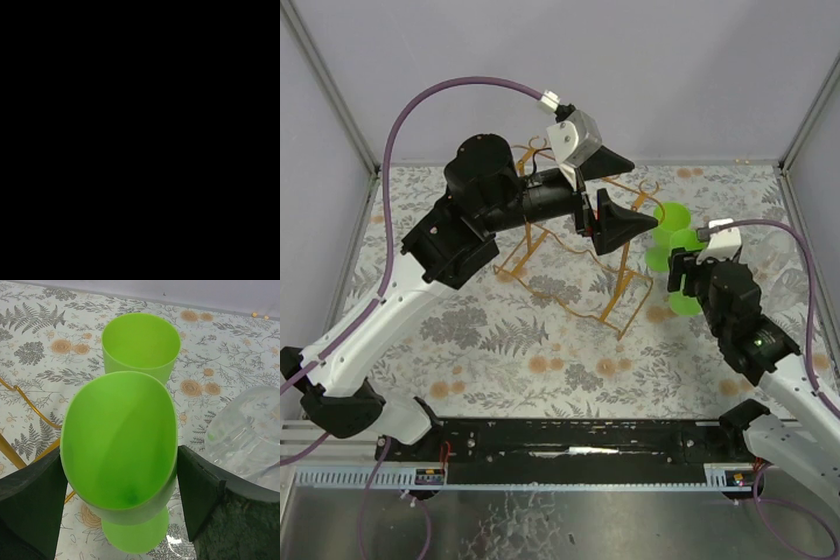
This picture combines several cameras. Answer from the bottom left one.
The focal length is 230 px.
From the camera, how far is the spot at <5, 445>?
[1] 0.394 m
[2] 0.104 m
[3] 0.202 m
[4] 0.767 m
[3] 0.202 m
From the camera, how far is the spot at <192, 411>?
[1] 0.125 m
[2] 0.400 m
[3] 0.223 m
[2] 0.400 m
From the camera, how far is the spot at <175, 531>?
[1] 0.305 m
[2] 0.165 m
[1] 0.305 m
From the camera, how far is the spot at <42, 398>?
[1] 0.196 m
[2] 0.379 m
[2] 0.379 m
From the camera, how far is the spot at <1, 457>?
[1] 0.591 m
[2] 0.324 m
[2] 0.324 m
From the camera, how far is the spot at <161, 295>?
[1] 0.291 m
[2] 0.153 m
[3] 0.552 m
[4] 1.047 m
[3] 0.552 m
